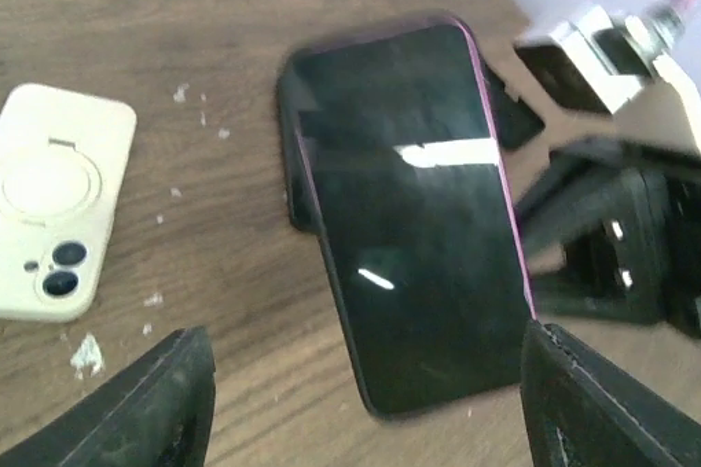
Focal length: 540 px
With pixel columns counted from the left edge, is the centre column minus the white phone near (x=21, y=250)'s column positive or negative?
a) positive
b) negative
a) positive
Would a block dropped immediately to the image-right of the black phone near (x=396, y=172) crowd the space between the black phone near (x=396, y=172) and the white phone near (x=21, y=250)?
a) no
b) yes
a) no
